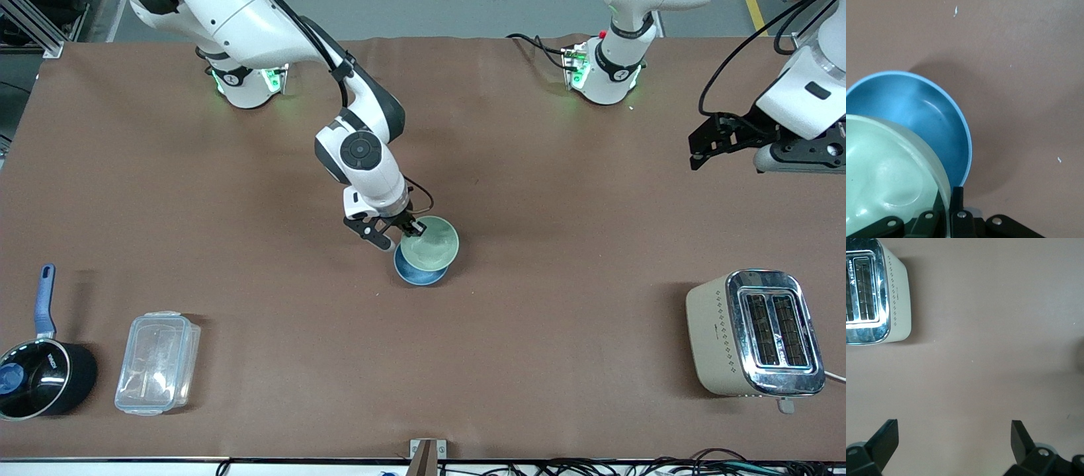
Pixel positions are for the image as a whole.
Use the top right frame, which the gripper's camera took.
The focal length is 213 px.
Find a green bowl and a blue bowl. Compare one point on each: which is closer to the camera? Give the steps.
Green bowl: at (859, 180), depth ~ 19.2 cm
Blue bowl: at (911, 120), depth ~ 23.0 cm
Comparison: 19.2 < 23.0
Answer: green bowl
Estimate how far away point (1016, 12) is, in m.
0.202
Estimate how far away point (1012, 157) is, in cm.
22.9
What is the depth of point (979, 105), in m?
0.224
